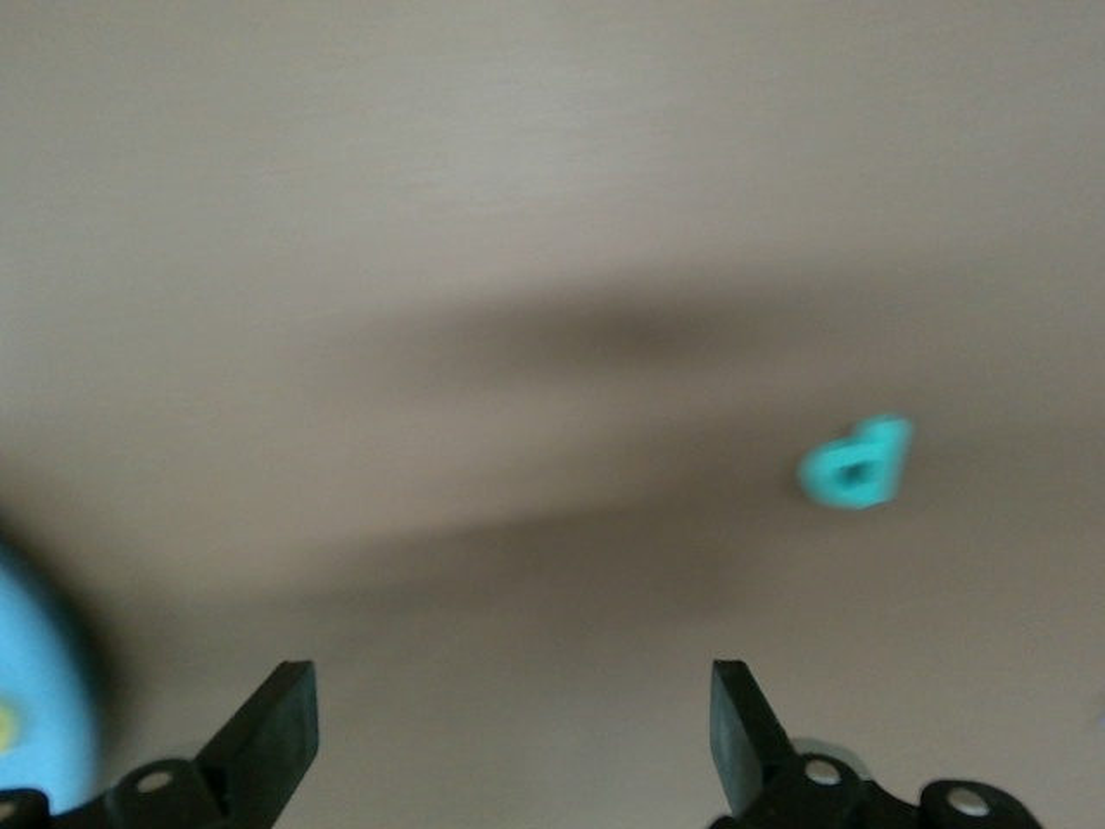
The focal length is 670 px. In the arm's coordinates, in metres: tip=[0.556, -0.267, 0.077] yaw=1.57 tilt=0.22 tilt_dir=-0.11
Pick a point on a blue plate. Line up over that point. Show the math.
Blue plate: pixel (35, 674)
Where the gripper would land: (534, 521)
Offset right in the picture ≈ -0.181 m
Offset up in the picture ≈ -0.047 m
Picture right, in the arm's axes = (cos(yaw), sin(yaw)) = (cos(1.57), sin(1.57)) = (0.001, 1.000)
Picture up, in the arm's axes = (-sin(yaw), cos(yaw)) = (-1.000, 0.001)
Move = offset right × picture right + offset up × picture up = -0.181 × (0.001, 1.000) + (-0.047) × (-1.000, 0.001) = (0.047, -0.181) m
New position = tip + move = (0.556, -0.267) + (0.047, -0.181) = (0.603, -0.448) m
Distance to move = √(0.047² + (-0.181)²) = 0.187 m
Lined up to begin with (within 0.02 m)? 0.187 ≥ 0.02, so no
